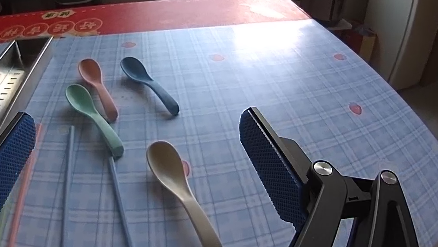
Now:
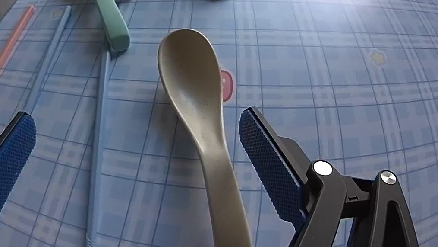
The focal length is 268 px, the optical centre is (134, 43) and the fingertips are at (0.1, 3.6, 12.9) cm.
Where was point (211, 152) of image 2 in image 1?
[187, 200]
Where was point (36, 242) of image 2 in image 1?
out of view
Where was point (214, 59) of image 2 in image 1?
[177, 155]
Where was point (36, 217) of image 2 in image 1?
out of view
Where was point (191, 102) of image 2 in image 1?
[169, 178]
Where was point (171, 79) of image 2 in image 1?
[155, 168]
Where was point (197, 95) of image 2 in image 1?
[172, 174]
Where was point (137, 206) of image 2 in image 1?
[153, 234]
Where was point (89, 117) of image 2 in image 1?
[110, 195]
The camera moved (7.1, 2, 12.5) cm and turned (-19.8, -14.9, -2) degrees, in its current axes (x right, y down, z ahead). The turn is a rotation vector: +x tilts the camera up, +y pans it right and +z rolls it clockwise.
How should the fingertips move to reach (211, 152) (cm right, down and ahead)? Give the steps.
Same point in image 1: (187, 200)
Lens distortion: too large to triangulate
Estimated depth ≈ 11.5 cm
Right of the camera ≈ 3.6 cm
Down from the camera ≈ 5.1 cm
Offset = (right, down, depth) − fingertips = (3.6, 5.1, 11.5) − (0.1, 3.6, 12.9) = (3.5, 1.5, -1.4) cm
Would the fingertips close on that exact spot? maybe
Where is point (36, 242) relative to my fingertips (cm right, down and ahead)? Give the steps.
Same point in image 1: out of view, so can't triangulate
Estimated depth ≈ 11.2 cm
Right of the camera ≈ -5.5 cm
Down from the camera ≈ 11.2 cm
Offset = (right, down, depth) − fingertips = (-5.5, 11.2, 11.2) − (0.1, 3.6, 12.9) = (-5.6, 7.6, -1.7) cm
Would the fingertips close on that exact spot? no
